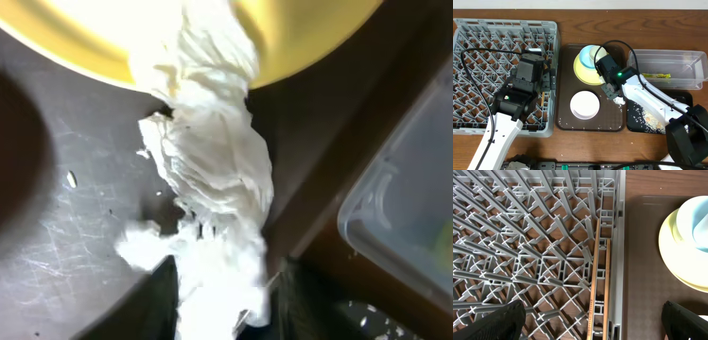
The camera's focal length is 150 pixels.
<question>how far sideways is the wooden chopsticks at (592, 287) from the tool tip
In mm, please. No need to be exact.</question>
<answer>3 millimeters right</answer>
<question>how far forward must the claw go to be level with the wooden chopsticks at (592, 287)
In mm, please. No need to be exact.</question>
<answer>165 millimeters</answer>
